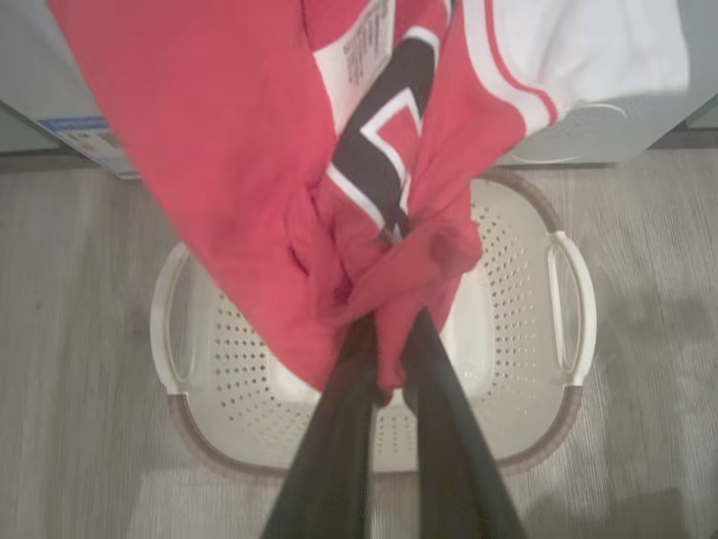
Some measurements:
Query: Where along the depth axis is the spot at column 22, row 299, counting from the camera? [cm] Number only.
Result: 47.4
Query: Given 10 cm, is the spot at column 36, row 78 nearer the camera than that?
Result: No
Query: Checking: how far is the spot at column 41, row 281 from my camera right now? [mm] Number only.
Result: 477
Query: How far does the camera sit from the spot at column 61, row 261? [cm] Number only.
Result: 48.3
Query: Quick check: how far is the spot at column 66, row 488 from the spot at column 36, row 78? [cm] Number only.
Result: 41.3
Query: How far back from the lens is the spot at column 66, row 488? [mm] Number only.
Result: 419
